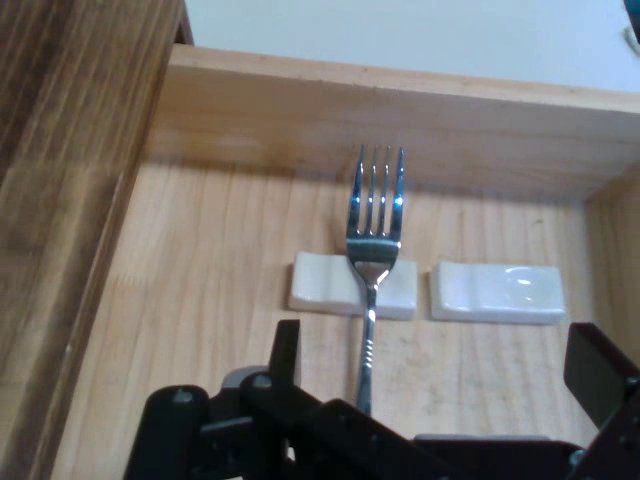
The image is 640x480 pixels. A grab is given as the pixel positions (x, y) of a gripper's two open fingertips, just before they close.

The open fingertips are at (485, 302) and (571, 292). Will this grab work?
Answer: No

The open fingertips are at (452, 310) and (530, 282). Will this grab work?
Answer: No

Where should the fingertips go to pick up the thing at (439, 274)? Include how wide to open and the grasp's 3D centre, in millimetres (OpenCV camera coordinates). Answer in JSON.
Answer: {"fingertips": [[487, 256], [497, 339]], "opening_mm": 53, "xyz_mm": [104, 35, 367]}

